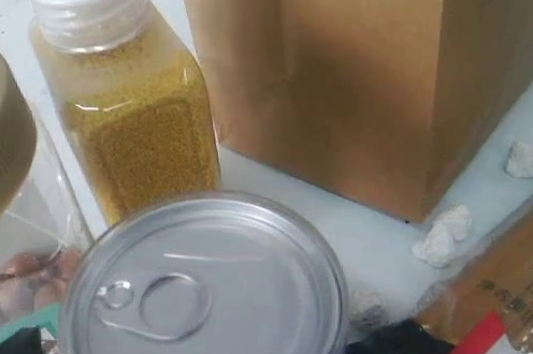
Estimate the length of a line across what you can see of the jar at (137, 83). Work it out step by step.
Real span: about 5.2 cm
Opposite edges: (59, 113), (195, 62)
Span in the image = sqrt((195 - 59)^2 + (113 - 62)^2) = 145 px
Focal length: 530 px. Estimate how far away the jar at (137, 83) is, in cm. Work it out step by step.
Depth = focal length * real span / span in the image = 530 * 5.2 / 145 = 19.0 cm
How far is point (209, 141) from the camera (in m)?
0.207
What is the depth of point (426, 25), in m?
0.199
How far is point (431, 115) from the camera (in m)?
0.225
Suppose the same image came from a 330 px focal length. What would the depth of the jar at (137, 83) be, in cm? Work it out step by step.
Depth = focal length * real span / span in the image = 330 * 5.2 / 145 = 11.8 cm
